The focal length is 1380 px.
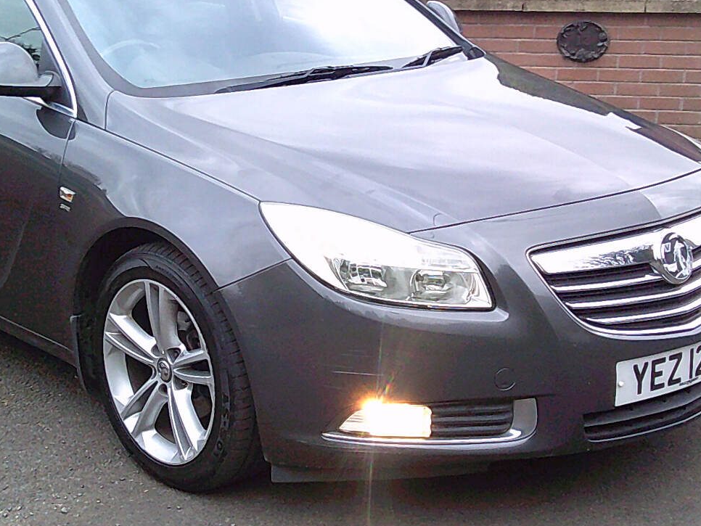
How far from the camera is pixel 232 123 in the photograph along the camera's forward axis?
408cm

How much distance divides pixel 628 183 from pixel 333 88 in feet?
3.46

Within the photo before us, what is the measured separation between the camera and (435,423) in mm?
3643

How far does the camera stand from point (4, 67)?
4278 mm

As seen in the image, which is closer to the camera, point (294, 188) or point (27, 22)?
point (294, 188)

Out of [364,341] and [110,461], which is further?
[110,461]

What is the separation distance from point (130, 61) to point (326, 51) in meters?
0.76

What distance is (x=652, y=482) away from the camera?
4.12 m

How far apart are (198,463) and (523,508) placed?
3.05 ft

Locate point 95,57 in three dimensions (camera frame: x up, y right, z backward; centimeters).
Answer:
(66, -82, -437)

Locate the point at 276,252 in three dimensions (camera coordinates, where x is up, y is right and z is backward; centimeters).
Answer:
(3, -20, -363)

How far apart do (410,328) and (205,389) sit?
2.43ft

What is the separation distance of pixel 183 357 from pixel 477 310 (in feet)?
2.94

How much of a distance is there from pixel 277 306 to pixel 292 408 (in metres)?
0.28

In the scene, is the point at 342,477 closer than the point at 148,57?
Yes

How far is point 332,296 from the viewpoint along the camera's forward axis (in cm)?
356

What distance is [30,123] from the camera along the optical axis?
4390mm

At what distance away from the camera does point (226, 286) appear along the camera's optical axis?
369cm

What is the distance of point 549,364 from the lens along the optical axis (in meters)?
3.60

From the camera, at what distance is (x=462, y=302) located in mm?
3571

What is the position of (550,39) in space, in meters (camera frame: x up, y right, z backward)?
(1.44, 1.28, -8.95)
